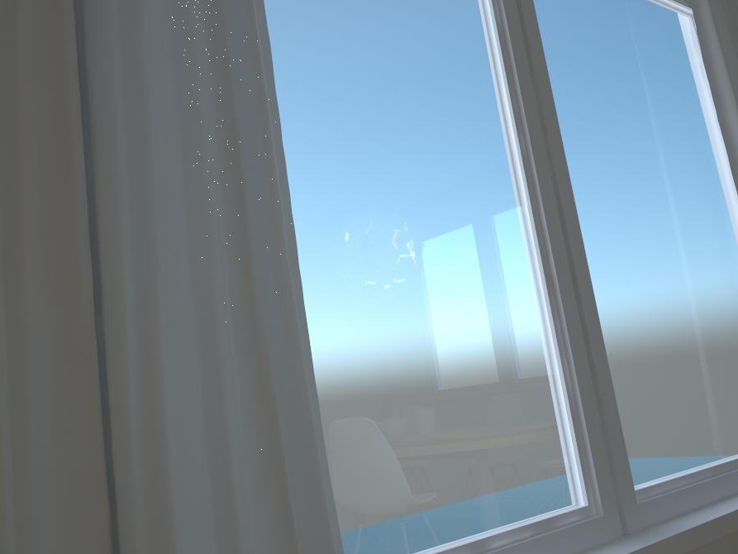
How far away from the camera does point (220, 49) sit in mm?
1283

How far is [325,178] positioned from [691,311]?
148 cm

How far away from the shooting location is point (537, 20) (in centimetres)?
229

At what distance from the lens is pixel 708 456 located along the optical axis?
2.32m

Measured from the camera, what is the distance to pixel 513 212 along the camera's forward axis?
2.00m

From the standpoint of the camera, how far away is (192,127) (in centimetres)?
121

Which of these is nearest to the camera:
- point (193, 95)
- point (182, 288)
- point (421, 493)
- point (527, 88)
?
point (182, 288)

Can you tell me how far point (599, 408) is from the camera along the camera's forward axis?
200 cm

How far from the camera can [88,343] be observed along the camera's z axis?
1043mm

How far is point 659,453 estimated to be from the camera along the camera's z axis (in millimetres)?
2165

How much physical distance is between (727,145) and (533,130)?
1.02m

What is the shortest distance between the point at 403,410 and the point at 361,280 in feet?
0.97

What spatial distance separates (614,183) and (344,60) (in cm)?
108

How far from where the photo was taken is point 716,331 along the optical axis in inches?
99.7

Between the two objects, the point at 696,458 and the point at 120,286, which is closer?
the point at 120,286

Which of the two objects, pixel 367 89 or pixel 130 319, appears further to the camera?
pixel 367 89

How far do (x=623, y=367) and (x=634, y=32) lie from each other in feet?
4.28

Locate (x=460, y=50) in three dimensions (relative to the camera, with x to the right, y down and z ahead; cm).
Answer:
(26, -64, 202)

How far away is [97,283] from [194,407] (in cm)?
24

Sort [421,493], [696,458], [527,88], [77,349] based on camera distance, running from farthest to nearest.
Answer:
1. [696,458]
2. [527,88]
3. [421,493]
4. [77,349]

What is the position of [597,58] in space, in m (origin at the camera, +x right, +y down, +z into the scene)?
(0.78, -0.75, 2.47)

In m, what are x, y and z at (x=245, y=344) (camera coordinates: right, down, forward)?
(-0.20, 0.11, 1.18)

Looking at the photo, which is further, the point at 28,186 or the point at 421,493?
the point at 421,493
